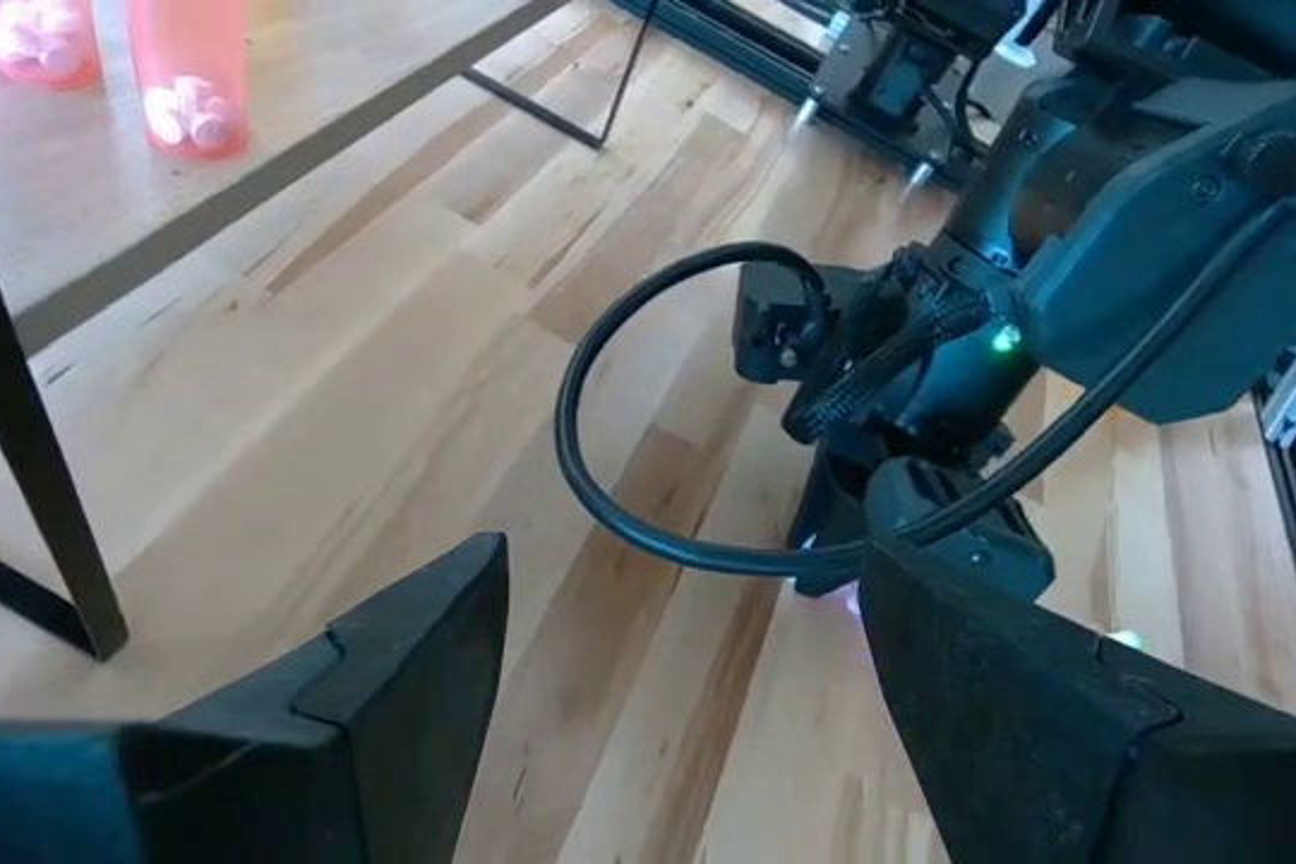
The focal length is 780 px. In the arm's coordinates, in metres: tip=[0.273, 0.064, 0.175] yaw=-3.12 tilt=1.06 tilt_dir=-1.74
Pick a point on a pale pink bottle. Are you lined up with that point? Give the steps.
Pale pink bottle: pixel (205, 109)
Spot straight below the gripper: (474, 852)
Offset right in the picture ≈ -0.106 m
Offset up in the picture ≈ 0.121 m
Picture right, in the arm's axes = (cos(yaw), sin(yaw)) = (cos(-3.12), sin(-3.12)) = (-1.000, -0.022)
Picture up, in the arm's axes = (-sin(yaw), cos(yaw)) = (0.022, -1.000)
Move = offset right × picture right + offset up × picture up = -0.106 × (-1.000, -0.022) + 0.121 × (0.022, -1.000) = (0.109, -0.119) m
Target = tip + move = (0.273, 0.064) + (0.109, -0.119) = (0.382, -0.055) m
Length of the move = √(0.109² + (-0.119)²) = 0.161 m
Lined up (within 0.02 m)? 0.161 ≥ 0.02, so no
